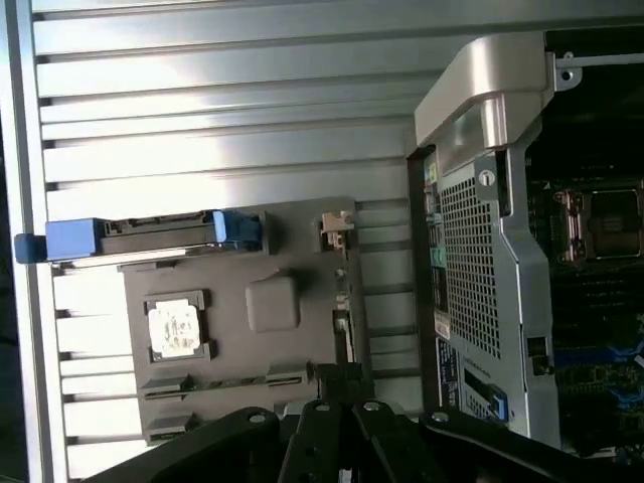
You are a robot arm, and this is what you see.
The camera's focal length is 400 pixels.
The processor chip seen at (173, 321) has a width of 0.044 metres.
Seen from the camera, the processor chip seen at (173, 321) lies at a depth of 0.347 metres.
